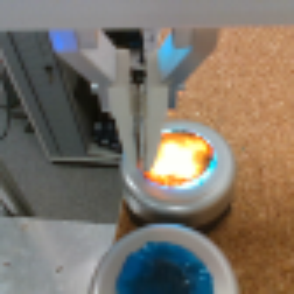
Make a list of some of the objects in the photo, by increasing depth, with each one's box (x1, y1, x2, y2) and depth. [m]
- silver metal bowl: [122, 122, 234, 228], 0.199 m
- orange glowing object: [144, 133, 214, 186], 0.210 m
- grey metal cabinet: [0, 32, 88, 158], 1.498 m

